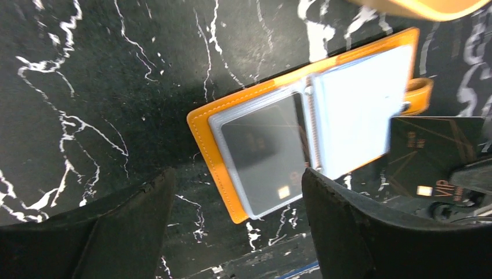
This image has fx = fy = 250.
The gripper needs to line up with the dark card located at (433,142); what side-to-side move does that take? Tell me briefly.
143 mm right.

How far are the gripper fingertips from the card holder located at (261,136)? Tell me briefly.
I'd put it at 28 mm.

How far to go forward till I'm level with the dark card located at (433,142)? Tell me briefly.
Close to 34 mm.

